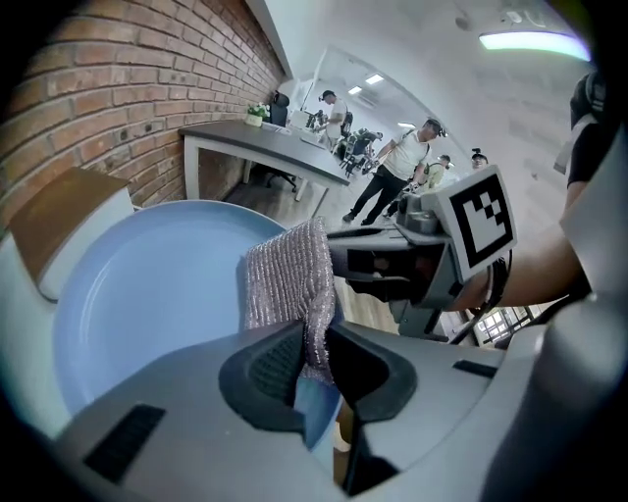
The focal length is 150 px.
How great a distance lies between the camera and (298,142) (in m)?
0.963

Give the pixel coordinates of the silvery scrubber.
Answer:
(287, 285)

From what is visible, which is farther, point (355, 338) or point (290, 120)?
point (290, 120)

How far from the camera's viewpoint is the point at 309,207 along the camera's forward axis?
6.712 ft

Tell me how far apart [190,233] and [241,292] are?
9.3 cm

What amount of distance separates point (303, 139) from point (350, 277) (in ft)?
4.796

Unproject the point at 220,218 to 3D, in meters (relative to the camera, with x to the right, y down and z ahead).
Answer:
(-0.114, -0.037, 0.162)

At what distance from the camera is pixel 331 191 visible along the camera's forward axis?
72.7 centimetres

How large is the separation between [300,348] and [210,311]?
0.092 meters

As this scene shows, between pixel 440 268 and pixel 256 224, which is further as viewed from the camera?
pixel 256 224

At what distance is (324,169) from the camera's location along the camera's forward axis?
0.658 m

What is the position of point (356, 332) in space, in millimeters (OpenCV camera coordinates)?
(25, 48, 76)

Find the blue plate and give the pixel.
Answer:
(147, 293)

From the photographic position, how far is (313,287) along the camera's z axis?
0.366 ft

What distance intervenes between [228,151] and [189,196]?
38.3 centimetres

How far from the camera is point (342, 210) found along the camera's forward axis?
2480 millimetres

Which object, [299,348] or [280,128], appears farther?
[280,128]

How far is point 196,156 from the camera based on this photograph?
562 millimetres

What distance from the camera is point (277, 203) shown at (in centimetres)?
177.8
